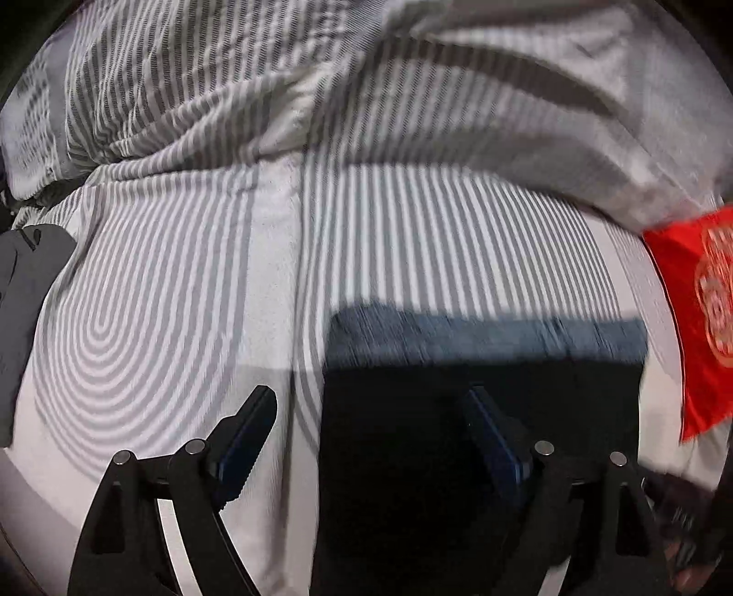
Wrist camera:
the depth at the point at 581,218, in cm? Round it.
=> 31 cm
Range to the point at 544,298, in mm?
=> 268 mm
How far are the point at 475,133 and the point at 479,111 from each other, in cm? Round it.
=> 3 cm
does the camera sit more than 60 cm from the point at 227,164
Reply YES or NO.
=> NO
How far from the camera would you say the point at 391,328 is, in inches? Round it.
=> 6 in
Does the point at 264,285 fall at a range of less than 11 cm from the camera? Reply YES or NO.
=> NO
